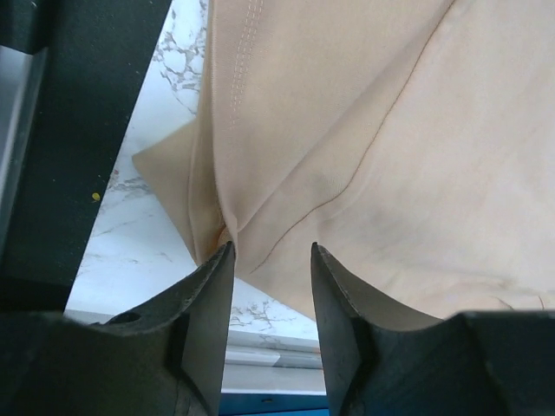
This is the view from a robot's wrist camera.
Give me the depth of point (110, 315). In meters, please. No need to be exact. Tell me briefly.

About 0.20m from the camera.

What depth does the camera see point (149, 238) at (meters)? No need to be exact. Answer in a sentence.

The camera is 0.18m from point (149, 238).

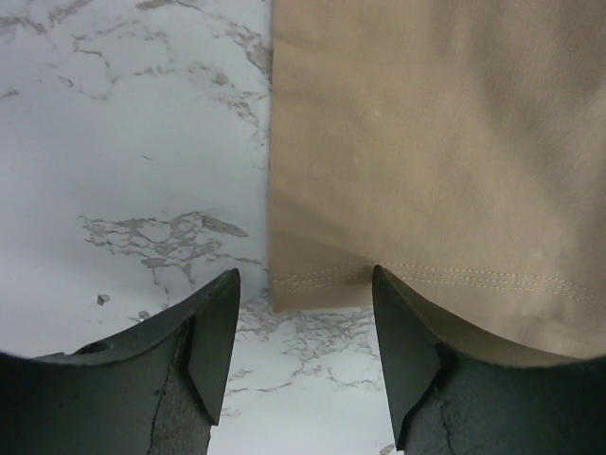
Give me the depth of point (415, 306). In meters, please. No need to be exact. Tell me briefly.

About 0.10m from the camera.

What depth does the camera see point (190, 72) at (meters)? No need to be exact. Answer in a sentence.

The camera is 0.12m from point (190, 72).

